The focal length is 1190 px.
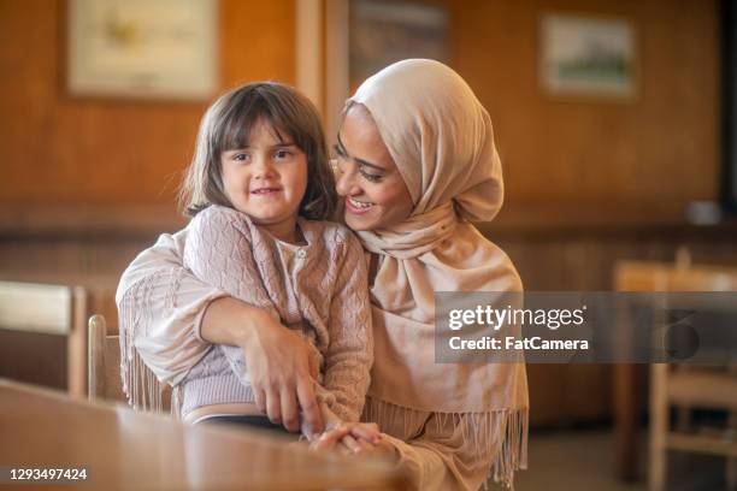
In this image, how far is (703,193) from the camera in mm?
6605

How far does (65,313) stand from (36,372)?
1.04 meters

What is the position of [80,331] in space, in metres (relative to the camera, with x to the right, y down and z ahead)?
(-0.77, 0.23, 3.16)

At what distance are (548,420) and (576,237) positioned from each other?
0.91 meters

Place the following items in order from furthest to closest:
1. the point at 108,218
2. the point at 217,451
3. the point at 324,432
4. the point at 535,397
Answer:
the point at 535,397, the point at 108,218, the point at 324,432, the point at 217,451

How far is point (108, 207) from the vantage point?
4.61 meters

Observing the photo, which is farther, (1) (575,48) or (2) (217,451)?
(1) (575,48)

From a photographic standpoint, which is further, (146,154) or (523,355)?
(146,154)

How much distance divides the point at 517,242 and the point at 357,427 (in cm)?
403

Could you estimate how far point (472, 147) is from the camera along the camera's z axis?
1916 mm

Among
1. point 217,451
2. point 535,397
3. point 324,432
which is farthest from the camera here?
point 535,397

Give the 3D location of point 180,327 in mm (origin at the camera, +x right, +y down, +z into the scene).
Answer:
(-273, 119, 1718)

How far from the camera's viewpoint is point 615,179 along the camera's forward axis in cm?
630

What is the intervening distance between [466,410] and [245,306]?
0.42 metres

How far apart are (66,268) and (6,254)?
23 centimetres

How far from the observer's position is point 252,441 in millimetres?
1242

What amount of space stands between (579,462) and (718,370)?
75cm

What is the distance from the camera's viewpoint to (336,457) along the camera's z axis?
3.83ft

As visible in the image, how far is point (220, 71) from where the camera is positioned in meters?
4.93

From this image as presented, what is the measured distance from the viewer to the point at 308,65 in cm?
509

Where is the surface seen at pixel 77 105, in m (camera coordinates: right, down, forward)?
(-1.14, -0.55, 4.66)

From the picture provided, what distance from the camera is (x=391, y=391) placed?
6.19ft

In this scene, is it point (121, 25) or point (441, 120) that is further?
point (121, 25)
